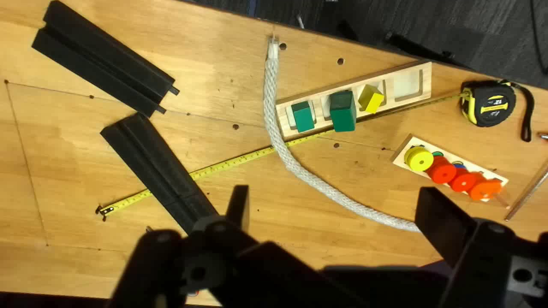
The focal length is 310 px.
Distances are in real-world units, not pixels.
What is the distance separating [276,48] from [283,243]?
1.210 ft

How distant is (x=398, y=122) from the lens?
1.551ft

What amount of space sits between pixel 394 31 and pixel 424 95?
36.80 inches

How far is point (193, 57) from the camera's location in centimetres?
40.1

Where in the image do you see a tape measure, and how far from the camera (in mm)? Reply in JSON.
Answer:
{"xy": [490, 102], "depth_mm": 427}

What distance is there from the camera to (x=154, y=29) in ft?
1.24

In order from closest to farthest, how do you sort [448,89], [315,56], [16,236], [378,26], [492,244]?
[492,244] < [315,56] < [448,89] < [16,236] < [378,26]

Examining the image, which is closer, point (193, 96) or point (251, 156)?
point (193, 96)

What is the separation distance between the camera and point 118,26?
0.38m

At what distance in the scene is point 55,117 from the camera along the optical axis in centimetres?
43.2

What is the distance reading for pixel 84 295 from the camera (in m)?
0.65

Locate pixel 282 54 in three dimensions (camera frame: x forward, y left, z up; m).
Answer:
(0.407, -0.008, 0.130)

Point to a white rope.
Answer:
(316, 182)

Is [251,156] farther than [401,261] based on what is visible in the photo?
No

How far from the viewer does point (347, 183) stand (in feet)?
1.74

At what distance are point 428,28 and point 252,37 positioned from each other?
3.675 ft

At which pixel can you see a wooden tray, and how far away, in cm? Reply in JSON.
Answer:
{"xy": [406, 83], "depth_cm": 43.6}

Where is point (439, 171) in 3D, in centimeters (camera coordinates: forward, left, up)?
(50.5, -26.2, -2.5)

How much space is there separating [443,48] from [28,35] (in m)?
1.38

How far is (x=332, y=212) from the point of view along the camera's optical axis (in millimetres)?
566

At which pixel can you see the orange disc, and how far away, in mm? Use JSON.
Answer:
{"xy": [486, 190], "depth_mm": 532}
